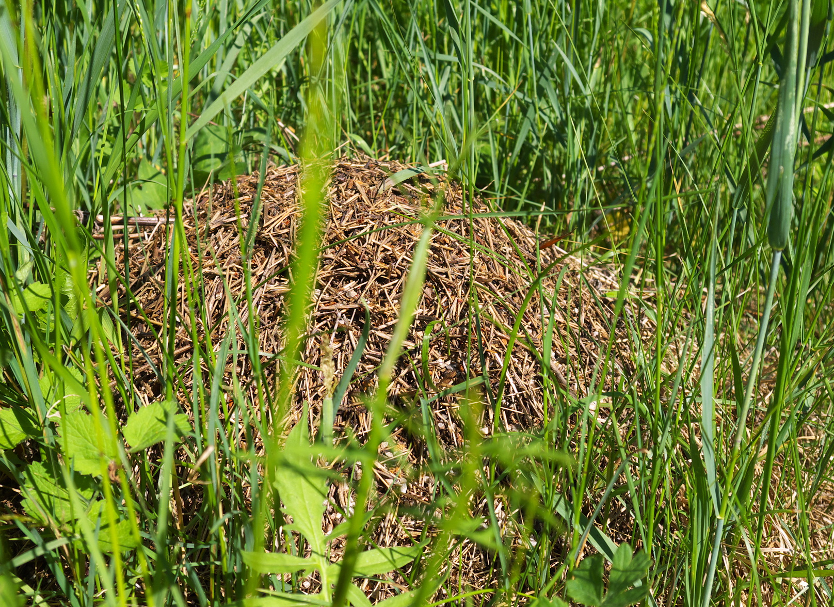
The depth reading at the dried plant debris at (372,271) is 36 in.
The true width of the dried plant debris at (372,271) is 20 in.
